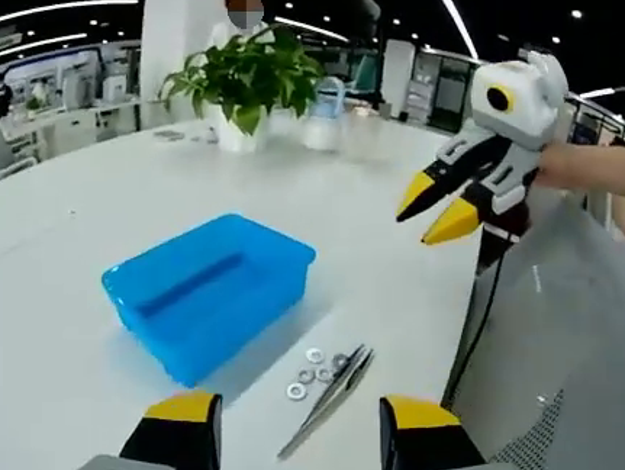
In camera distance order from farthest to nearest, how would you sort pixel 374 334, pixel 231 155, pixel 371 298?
pixel 231 155, pixel 371 298, pixel 374 334

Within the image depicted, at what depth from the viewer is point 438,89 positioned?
16.419 feet

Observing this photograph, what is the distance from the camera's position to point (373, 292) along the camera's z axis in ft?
1.076

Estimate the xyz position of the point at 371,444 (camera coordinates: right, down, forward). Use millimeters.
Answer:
(43, 147, 176)

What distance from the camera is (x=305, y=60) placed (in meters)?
0.667

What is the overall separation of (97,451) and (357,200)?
0.517 m

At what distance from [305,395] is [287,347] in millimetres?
50

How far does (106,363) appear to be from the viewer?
0.661 ft

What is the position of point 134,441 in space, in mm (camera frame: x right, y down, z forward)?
(-50, 57, 60)

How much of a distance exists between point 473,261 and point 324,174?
0.367 m

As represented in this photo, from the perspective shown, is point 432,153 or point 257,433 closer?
point 257,433

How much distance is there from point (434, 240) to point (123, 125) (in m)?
4.037

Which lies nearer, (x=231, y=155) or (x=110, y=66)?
(x=231, y=155)

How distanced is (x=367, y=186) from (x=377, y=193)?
0.035 meters

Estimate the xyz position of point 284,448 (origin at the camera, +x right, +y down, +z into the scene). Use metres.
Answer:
(-0.018, 0.144, 0.169)

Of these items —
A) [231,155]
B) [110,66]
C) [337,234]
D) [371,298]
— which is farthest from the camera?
[110,66]

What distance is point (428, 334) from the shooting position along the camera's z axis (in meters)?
0.276

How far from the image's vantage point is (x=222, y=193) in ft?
1.707

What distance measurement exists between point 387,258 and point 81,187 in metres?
0.618

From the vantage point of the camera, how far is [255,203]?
19.45 inches

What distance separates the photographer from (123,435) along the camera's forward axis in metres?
0.151

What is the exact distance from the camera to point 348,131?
73.5cm

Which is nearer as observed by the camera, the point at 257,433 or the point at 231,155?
the point at 257,433
